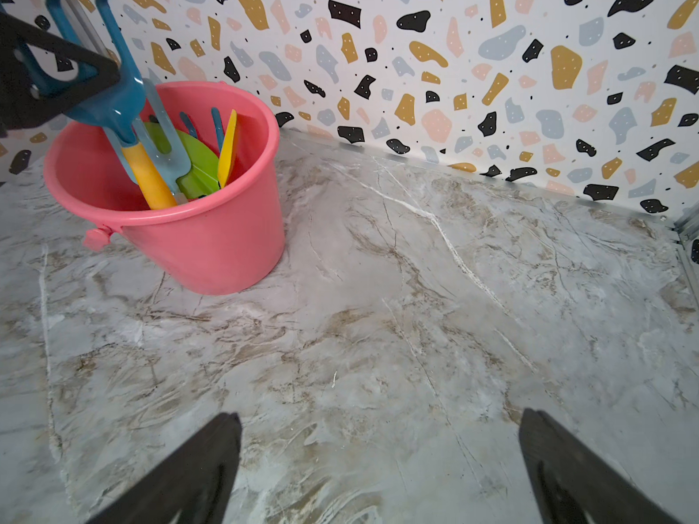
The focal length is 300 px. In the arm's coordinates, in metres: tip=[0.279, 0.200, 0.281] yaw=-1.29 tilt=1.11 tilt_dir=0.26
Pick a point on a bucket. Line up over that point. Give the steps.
Bucket: at (214, 241)
Going straight down, the gripper lands at: (375, 476)
Offset right in the picture ≈ -0.174 m
Offset up in the picture ≈ 0.180 m
Picture right, in the arm's axes = (cos(yaw), sin(yaw)) = (cos(-1.29), sin(-1.29)) = (0.277, -0.961)
Picture up, in the arm's axes = (-sin(yaw), cos(yaw)) = (0.961, 0.277)
Move = offset right × picture right + offset up × picture up = -0.174 × (0.277, -0.961) + 0.180 × (0.961, 0.277) = (0.125, 0.217) m
Goal = tip + move = (0.279, 0.200) + (0.125, 0.217) = (0.404, 0.417) m
Distance to move = √(0.125² + 0.217²) = 0.250 m
Already lined up (within 0.02 m)? 0.250 ≥ 0.02, so no
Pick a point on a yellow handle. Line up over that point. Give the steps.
Yellow handle: at (152, 184)
Going straight down, the gripper lands at: (375, 476)
Offset right in the picture ≈ -0.231 m
Offset up in the picture ≈ 0.216 m
Picture right, in the arm's axes = (cos(yaw), sin(yaw)) = (cos(-1.29), sin(-1.29)) = (0.277, -0.961)
Picture up, in the arm's axes = (-sin(yaw), cos(yaw)) = (0.961, 0.277)
Move = offset right × picture right + offset up × picture up = -0.231 × (0.277, -0.961) + 0.216 × (0.961, 0.277) = (0.144, 0.282) m
Goal = tip + move = (0.279, 0.200) + (0.144, 0.282) = (0.423, 0.482) m
Distance to move = √(0.144² + 0.282²) = 0.317 m
Already lined up (within 0.02 m)? 0.317 ≥ 0.02, so no
